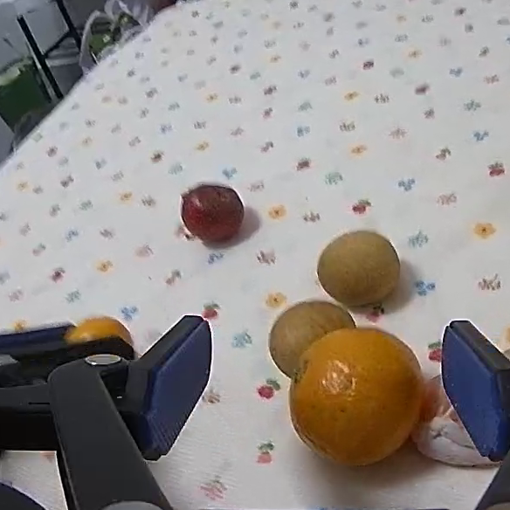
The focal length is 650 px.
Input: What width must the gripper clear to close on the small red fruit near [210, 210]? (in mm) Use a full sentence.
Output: The width across the small red fruit near [210, 210] works out to 26 mm.
